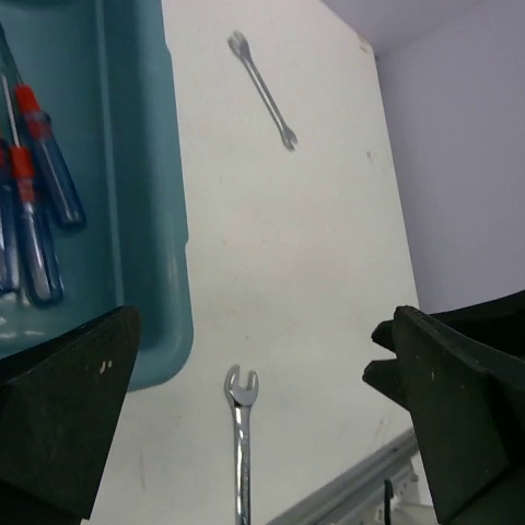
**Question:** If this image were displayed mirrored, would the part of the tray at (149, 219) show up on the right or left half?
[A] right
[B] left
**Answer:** [A]

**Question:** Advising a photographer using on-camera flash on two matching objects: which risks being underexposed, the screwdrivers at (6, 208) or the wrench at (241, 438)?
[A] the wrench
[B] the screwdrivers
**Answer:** [A]

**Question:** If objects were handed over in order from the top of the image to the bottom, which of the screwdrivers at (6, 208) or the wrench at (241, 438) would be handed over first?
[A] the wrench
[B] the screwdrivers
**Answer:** [B]

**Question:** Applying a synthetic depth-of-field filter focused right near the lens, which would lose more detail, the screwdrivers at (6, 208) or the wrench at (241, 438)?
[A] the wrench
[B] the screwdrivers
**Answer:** [A]

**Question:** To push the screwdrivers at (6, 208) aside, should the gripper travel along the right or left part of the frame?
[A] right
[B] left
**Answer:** [B]

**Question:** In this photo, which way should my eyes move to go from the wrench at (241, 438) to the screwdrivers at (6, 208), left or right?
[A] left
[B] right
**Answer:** [A]

